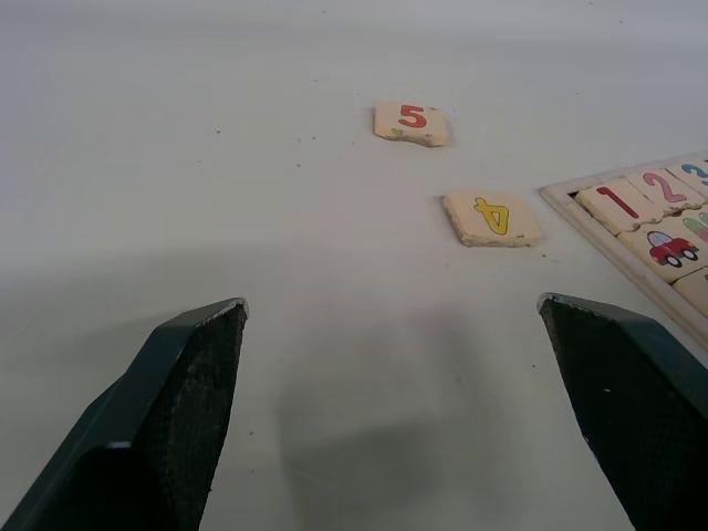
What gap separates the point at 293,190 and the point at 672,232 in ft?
0.543

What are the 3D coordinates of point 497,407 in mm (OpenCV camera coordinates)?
(41, 41, 124)

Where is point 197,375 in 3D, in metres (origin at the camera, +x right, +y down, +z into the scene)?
(-0.026, 0.019, 0.073)

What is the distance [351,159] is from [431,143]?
1.73 inches

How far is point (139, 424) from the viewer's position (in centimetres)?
5.7

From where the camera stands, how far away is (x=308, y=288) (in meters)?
0.140

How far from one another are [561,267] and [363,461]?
4.37 inches

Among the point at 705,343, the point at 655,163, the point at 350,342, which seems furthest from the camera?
the point at 655,163

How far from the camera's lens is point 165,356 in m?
0.068

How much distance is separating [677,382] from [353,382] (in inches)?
3.04

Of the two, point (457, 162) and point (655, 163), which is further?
point (655, 163)

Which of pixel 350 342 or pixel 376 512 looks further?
pixel 350 342

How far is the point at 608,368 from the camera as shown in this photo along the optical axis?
0.249 feet

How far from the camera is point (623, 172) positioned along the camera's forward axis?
225 mm

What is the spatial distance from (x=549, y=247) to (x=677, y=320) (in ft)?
0.170

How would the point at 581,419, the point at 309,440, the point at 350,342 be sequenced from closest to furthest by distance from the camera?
the point at 581,419, the point at 309,440, the point at 350,342

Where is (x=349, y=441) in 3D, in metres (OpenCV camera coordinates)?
(-0.001, 0.045, 0.111)

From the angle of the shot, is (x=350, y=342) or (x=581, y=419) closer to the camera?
(x=581, y=419)

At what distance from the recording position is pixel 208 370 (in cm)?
7.8

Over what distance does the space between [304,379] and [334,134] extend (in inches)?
4.88

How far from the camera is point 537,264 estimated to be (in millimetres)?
168

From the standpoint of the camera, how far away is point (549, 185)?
203mm

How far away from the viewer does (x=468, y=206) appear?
0.178 meters
